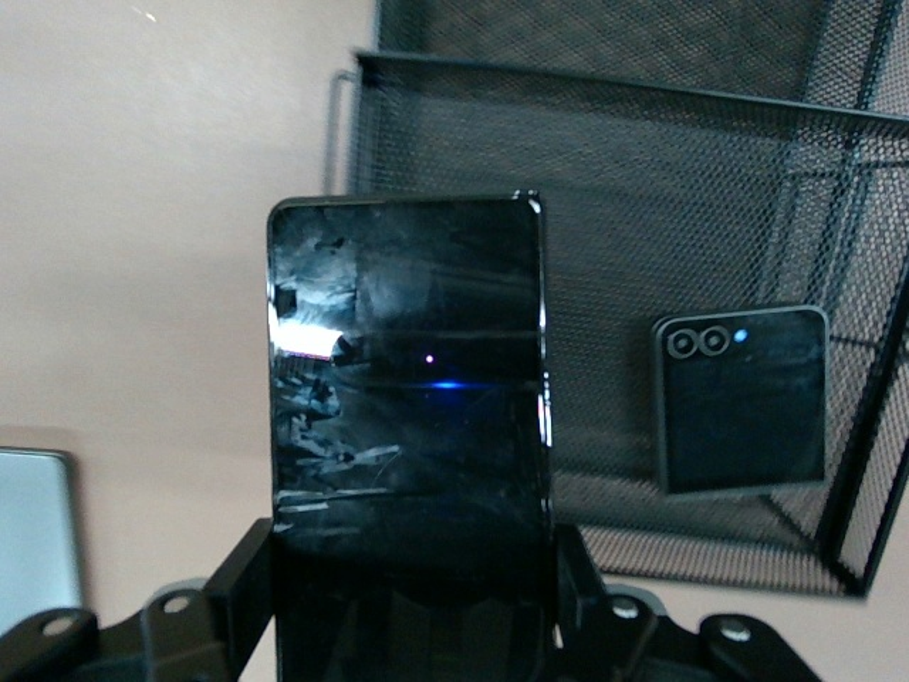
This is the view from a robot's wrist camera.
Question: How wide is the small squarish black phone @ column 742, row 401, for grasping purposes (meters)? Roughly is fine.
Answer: 0.07 meters

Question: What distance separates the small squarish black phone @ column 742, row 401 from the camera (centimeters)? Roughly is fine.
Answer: 24 centimeters

